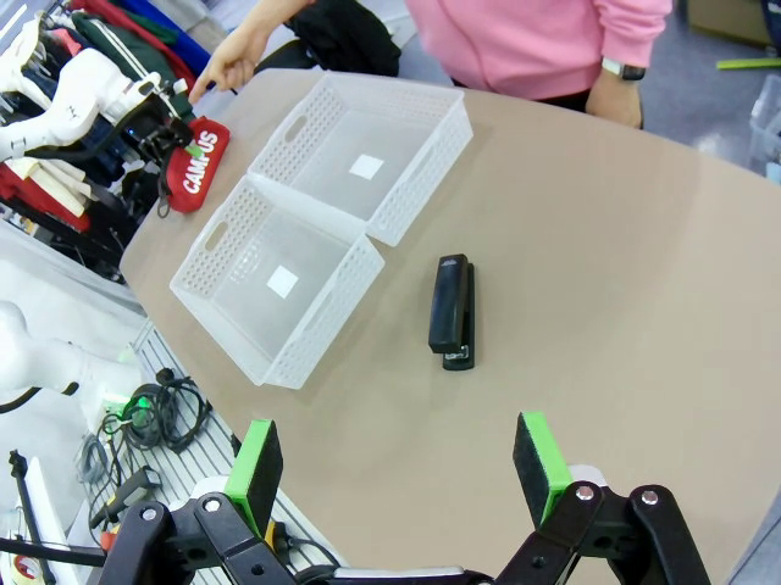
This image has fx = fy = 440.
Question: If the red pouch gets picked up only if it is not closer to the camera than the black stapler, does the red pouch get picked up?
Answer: Yes

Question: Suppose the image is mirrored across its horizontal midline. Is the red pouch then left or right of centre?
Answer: Left

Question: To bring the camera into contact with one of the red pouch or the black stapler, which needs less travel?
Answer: The black stapler

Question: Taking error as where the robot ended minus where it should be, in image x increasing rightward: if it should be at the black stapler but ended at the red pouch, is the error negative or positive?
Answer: Negative

